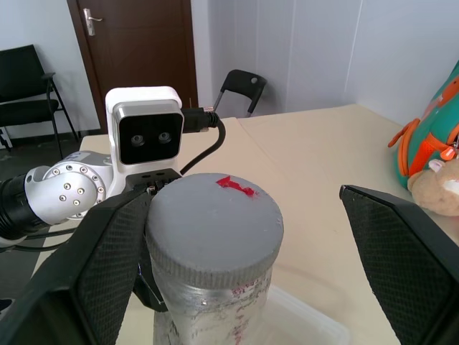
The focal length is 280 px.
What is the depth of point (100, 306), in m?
0.061
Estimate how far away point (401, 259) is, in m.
0.069
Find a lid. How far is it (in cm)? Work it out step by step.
Location: (213, 219)
Opposite edges: (148, 218), (280, 245)
Size in the image = √((280 − 148)² + (245 − 218)²) = 135 px
True size ≈ 4.5 cm
Depth = focal length × true size / size in the image = 280 × 4.5 / 135 = 9.3 cm
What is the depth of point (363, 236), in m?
0.088
